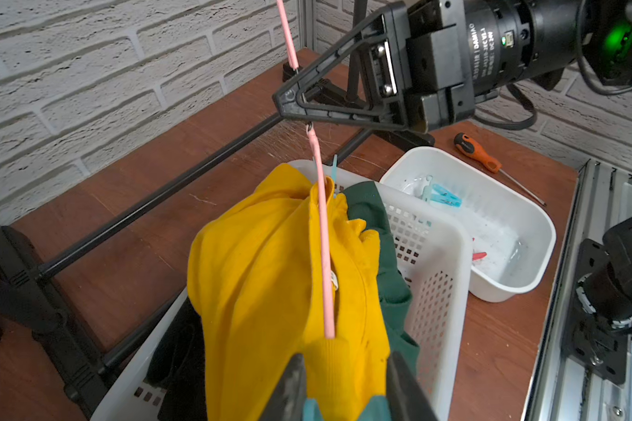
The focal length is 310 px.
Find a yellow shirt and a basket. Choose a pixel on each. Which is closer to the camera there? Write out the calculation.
Yellow shirt: at (255, 261), depth ≈ 30.6 cm
Basket: at (507, 222), depth ≈ 51.2 cm
Comparison: 30.6 < 51.2
Closer: yellow shirt
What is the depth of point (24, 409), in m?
0.335
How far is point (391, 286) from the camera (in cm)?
34.5
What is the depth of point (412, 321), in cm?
40.3
